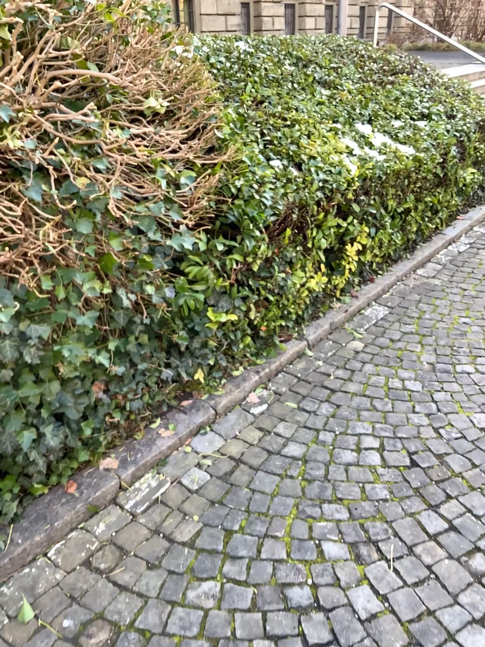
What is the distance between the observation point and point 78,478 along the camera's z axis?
206cm

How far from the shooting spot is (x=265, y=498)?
2039 mm

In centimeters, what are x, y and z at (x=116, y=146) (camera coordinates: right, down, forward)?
(-49, -67, 213)

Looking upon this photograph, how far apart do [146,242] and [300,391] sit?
3.51 feet

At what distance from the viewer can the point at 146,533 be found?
1.91 m

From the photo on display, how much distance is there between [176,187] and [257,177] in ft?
1.43

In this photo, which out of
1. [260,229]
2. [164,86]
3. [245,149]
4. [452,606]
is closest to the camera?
[452,606]

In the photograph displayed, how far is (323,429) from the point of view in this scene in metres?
2.39

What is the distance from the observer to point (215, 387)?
259 cm

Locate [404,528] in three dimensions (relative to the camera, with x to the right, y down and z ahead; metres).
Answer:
(0.57, 0.74, 1.88)

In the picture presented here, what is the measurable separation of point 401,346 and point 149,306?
1531 mm

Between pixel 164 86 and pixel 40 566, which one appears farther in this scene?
pixel 164 86

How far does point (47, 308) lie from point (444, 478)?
5.21ft

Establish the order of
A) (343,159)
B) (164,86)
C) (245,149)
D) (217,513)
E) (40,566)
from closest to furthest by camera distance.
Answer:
(40,566), (217,513), (164,86), (245,149), (343,159)

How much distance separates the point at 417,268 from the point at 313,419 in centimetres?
197

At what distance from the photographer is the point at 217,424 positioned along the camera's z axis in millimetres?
2418

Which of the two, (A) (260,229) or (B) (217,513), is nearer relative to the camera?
(B) (217,513)

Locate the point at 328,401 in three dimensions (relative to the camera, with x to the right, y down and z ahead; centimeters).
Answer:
(41, 41, 257)

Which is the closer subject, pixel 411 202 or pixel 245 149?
pixel 245 149

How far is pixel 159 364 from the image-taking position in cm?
231

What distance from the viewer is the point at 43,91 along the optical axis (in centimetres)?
186

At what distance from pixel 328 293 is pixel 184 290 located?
1264mm

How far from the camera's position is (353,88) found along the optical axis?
14.1 ft
